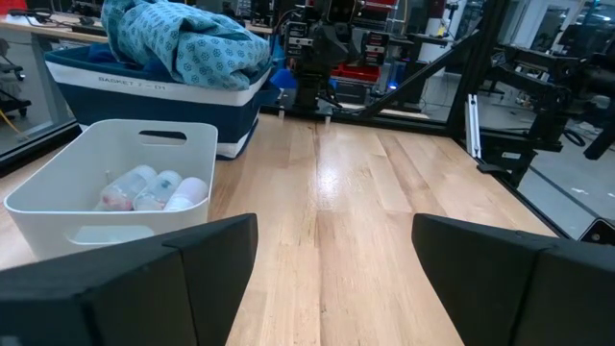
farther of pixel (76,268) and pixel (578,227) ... Pixel (578,227)
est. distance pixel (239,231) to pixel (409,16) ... 4014 millimeters
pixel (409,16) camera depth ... 3484 millimeters
